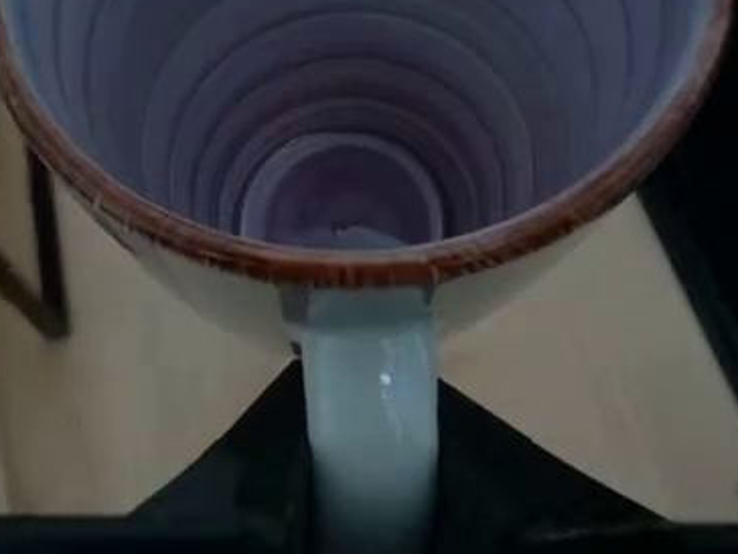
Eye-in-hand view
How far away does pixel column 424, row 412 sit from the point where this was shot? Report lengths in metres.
approx. 0.075 m
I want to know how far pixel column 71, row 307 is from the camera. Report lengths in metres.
approx. 0.278 m
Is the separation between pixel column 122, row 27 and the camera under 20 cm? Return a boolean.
true
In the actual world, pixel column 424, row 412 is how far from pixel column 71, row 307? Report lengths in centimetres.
approx. 24.5 cm
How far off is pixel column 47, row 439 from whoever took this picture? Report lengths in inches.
approx. 10.1 in
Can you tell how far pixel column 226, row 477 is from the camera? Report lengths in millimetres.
approx. 66 mm
